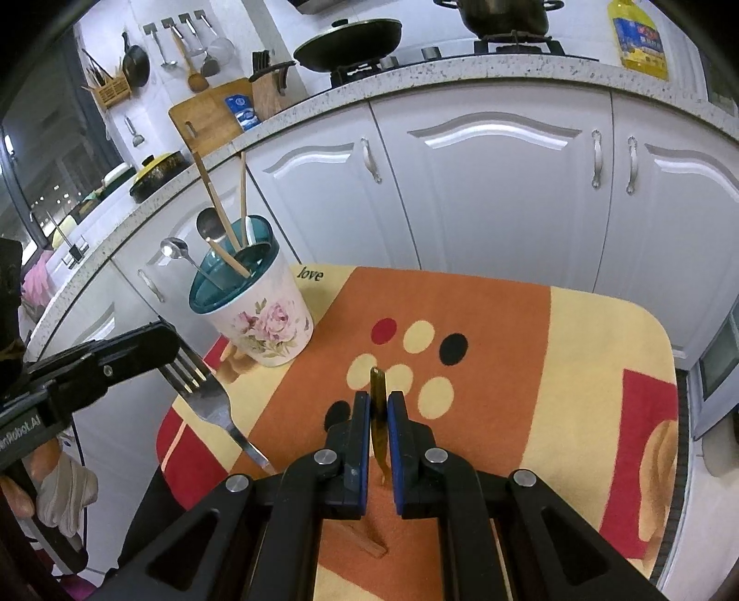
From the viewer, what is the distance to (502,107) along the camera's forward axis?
33.1cm

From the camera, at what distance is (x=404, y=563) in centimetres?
15.5

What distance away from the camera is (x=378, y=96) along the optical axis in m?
0.41

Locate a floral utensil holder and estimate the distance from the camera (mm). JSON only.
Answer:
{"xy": [259, 318], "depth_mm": 269}

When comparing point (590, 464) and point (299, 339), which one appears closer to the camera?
point (590, 464)

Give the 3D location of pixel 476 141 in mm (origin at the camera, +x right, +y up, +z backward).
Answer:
(187, 336, -408)

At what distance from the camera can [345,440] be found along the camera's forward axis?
0.09m

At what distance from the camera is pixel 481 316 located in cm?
28.2

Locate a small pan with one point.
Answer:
(137,62)

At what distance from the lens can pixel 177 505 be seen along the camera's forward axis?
0.24 m

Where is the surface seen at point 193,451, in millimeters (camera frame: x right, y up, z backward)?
(-223, -154, -280)

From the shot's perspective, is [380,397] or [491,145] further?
[491,145]

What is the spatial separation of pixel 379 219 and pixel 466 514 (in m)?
0.69

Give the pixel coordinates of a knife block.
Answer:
(269,91)

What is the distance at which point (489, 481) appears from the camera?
7.0 cm

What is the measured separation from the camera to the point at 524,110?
12.37 inches

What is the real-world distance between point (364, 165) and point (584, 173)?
1.495 ft

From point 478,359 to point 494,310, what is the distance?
64 millimetres

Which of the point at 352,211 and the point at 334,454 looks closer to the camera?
the point at 334,454

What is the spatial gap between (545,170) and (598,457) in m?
0.46
